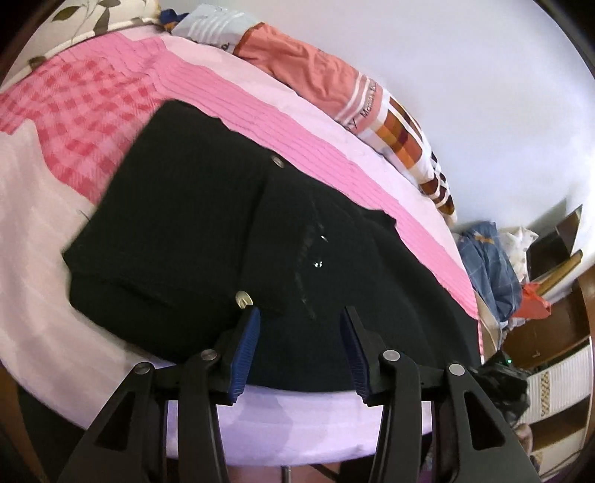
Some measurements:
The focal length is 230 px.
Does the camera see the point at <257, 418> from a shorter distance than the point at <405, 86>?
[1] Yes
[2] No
1

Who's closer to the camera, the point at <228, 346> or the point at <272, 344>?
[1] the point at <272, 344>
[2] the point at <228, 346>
2

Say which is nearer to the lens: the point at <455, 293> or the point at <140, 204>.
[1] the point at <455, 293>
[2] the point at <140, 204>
2

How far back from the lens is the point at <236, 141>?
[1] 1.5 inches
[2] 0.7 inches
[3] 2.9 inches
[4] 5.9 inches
4

